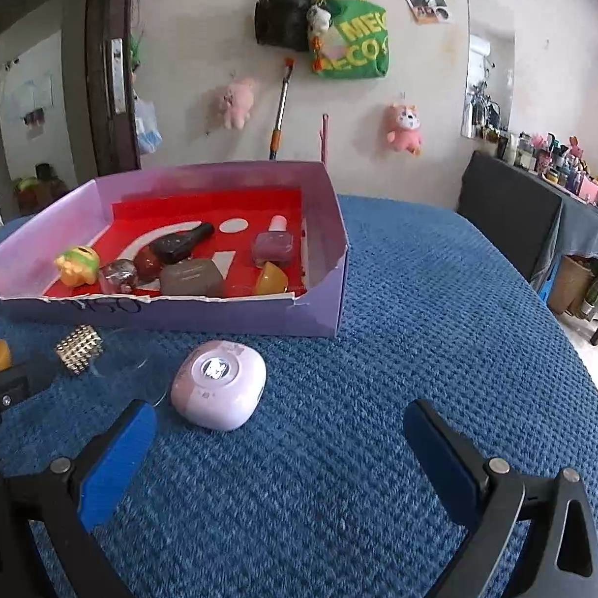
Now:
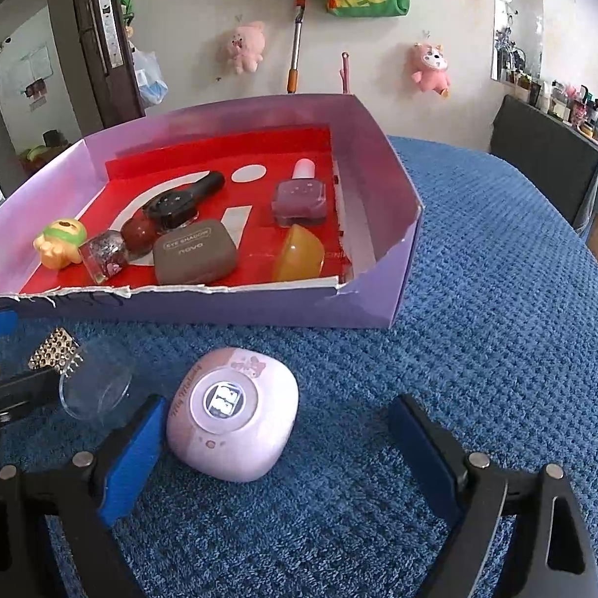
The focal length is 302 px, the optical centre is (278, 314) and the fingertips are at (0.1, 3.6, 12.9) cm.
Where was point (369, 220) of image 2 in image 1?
[325, 260]
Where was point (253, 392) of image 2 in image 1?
[236, 364]
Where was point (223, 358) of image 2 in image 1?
[215, 345]
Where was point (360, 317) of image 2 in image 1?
[313, 327]
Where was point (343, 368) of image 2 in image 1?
[299, 361]
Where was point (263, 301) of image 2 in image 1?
[243, 310]
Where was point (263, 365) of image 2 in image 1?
[242, 349]
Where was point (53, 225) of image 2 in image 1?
[73, 250]
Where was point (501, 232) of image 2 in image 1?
[438, 271]
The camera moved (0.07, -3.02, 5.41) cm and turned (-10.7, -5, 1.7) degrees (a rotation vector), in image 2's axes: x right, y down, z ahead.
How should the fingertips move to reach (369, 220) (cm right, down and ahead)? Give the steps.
In image 1: (325, 260)
Lens distortion: too large to triangulate
Depth by eye ≈ 18.8 cm
Right of the camera ≈ 6.0 cm
Down from the camera ≈ -6.3 cm
From the fingertips = (right, down, depth) - fingertips = (6.0, -6.3, 18.8) - (0.1, 3.6, 12.9) = (5.9, -9.9, 5.9) cm
Between the fingers? no
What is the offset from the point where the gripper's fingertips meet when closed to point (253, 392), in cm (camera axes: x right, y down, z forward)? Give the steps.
In image 1: (236, 364)
Lens distortion: small
Without the rotation = (236, 364) rotated by (10.7, 5, -1.7) degrees = (264, 308)
Shift in y = 308 - 392 = -84 px
Pixels from centre = 308 - 314 = -6 px
Depth = (focal length * move down - pixels from centre * move ahead) / shift = (302 * (-3.02) - (-6) * 5.41) / (-84) = (-912.04 - (-32.46)) / (-84) = -879.58 / (-84) = 10.5 cm
Right of the camera = (x - centre x) * depth / focal length = (253 - 278) * 10.5 / 302 = -0.9 cm
Down from the camera = (y - centre y) * depth / focal length = (392 - 314) * 10.5 / 302 = 2.7 cm
From the fingertips = (right, down, depth) - fingertips = (-0.9, 2.7, 10.5) - (0.1, 3.6, 12.9) = (-1.0, -0.9, -2.4) cm
Between the fingers? maybe
